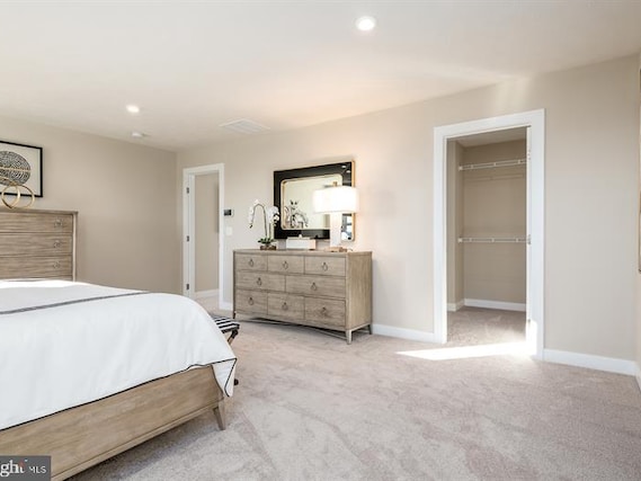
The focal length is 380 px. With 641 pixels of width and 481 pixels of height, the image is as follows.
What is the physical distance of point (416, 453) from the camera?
70.0 inches

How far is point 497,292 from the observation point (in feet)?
18.3

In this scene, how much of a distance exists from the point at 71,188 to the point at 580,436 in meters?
5.62

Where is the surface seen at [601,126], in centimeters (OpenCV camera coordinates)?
(218, -88, 290)

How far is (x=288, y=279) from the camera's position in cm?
411

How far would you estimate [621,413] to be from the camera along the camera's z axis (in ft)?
7.03

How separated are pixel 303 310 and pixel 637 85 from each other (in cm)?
338

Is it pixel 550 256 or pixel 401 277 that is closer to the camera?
pixel 550 256

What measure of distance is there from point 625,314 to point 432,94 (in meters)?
2.44

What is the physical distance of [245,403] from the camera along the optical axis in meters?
2.33

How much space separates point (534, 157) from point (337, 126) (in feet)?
6.90

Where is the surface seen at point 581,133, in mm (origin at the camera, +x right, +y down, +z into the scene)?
(2082, -852, 2972)

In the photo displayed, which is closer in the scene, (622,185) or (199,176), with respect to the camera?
(622,185)

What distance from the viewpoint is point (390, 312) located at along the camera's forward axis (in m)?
3.99

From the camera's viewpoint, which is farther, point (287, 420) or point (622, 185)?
point (622, 185)

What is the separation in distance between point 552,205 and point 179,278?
5221 millimetres

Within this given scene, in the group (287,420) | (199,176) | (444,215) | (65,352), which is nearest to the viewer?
(65,352)

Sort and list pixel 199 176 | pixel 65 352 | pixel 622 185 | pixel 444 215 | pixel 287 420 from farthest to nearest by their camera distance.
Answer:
pixel 199 176
pixel 444 215
pixel 622 185
pixel 287 420
pixel 65 352

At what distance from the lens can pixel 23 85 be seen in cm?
348

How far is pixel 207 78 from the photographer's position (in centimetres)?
330

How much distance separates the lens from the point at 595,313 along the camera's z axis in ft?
9.59

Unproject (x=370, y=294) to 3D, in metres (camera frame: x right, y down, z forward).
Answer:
(0.53, 0.58, 4.05)

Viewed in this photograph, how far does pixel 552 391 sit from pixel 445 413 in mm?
866
